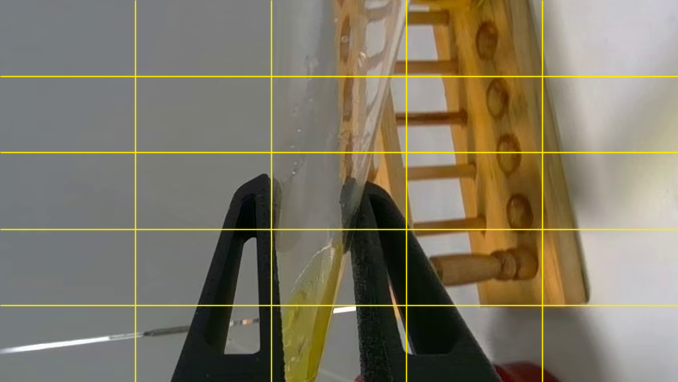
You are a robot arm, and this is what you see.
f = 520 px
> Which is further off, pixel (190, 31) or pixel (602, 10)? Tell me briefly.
Pixel (190, 31) is further.
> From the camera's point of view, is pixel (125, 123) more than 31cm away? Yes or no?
yes
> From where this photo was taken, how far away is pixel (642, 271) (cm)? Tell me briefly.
Roughly 22.1cm from the viewpoint.
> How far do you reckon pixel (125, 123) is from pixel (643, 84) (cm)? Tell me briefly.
34.9cm or so.
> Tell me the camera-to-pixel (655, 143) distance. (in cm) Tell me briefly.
Estimated at 21.4cm.
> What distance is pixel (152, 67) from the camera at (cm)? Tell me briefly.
About 42.6cm from the camera.
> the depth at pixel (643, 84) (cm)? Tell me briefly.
21.7cm from the camera.
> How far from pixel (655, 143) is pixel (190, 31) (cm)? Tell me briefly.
Close to 35.7cm.
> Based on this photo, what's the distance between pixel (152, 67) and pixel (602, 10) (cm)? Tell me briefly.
Estimated: 32.9cm.
